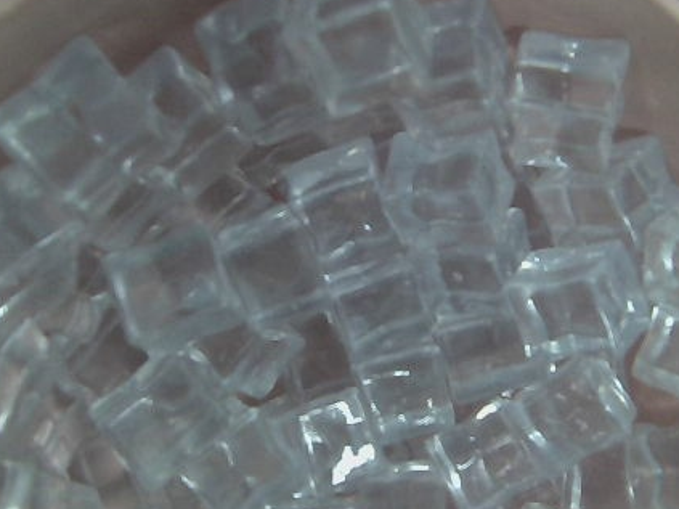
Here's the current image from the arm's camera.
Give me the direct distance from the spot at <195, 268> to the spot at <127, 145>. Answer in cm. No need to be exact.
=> Roughly 3 cm.
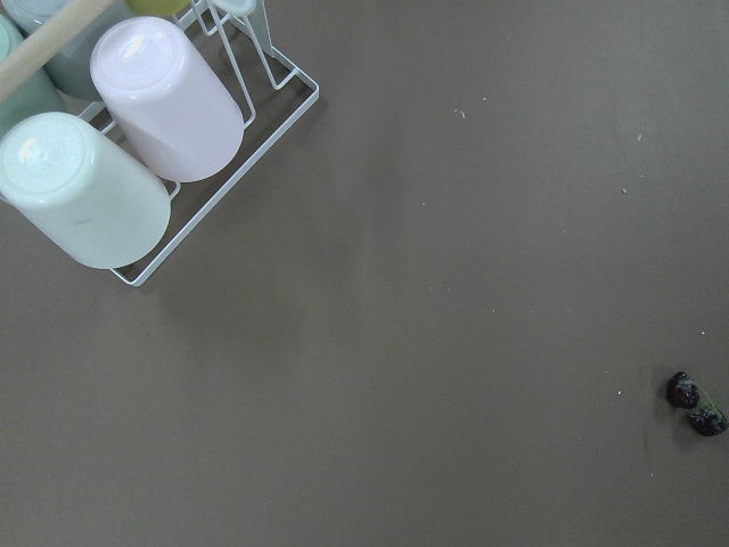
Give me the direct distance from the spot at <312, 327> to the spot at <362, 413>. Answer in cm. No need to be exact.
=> Roughly 8 cm.
